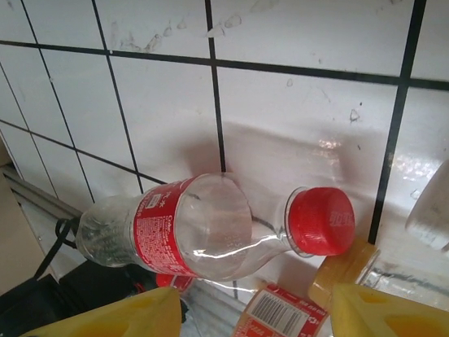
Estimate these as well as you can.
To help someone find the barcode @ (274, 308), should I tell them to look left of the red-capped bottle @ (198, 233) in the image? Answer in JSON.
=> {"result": "no"}
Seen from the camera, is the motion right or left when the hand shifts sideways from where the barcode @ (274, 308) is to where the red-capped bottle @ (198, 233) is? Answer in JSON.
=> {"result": "left"}
